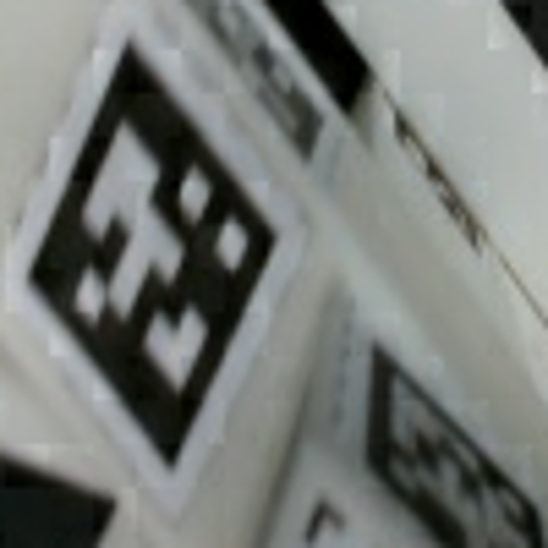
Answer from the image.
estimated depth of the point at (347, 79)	0.182 metres
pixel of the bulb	Not in frame
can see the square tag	True
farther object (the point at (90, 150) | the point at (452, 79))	The point at (452, 79)
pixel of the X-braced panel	Not in frame
